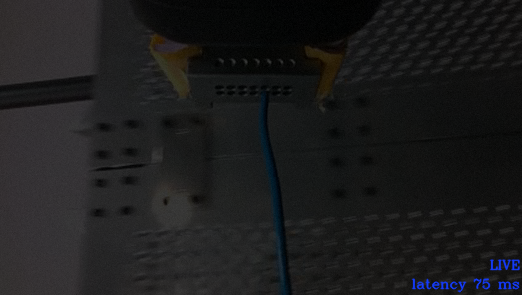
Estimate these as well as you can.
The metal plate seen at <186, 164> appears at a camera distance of 38 cm.
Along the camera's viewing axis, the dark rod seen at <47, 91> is 45 cm out.
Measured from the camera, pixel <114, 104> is 40 cm away.
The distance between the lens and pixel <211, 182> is 37 cm.
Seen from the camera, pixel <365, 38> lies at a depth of 39 cm.
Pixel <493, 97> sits 37 cm from the camera.
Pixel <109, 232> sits 37 cm from the camera.
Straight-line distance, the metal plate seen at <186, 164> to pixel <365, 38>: 23 cm.
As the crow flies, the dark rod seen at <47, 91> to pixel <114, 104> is 11 cm.
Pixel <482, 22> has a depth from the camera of 39 cm.
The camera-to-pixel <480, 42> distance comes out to 38 cm.
